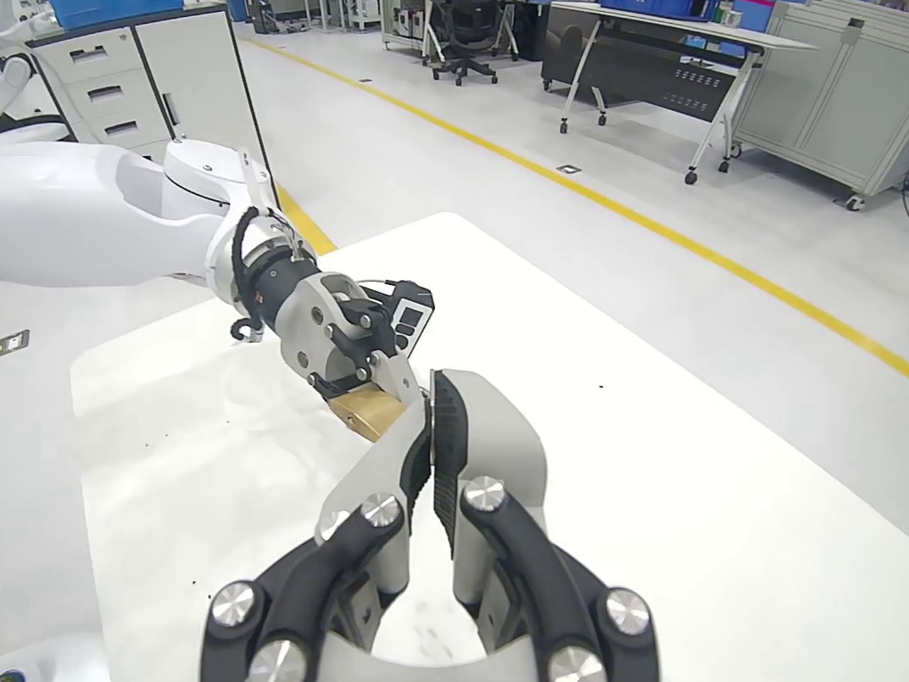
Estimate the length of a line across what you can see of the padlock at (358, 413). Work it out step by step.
True size ≈ 3.2 cm
Endpoints: (347, 427), (380, 389)
Size in pixels = √((380 − 347)² + (427 − 389)²) = 50 px
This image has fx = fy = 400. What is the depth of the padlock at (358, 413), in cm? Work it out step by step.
Depth = focal length × true size / size in pixels = 400 × 3.2 / 50 = 25.6 cm
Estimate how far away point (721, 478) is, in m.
0.358
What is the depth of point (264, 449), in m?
0.406
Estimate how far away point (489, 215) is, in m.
2.211
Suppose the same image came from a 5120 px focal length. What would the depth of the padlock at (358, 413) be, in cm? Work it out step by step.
Depth = focal length × true size / size in pixels = 5120 × 3.2 / 50 = 327.7 cm
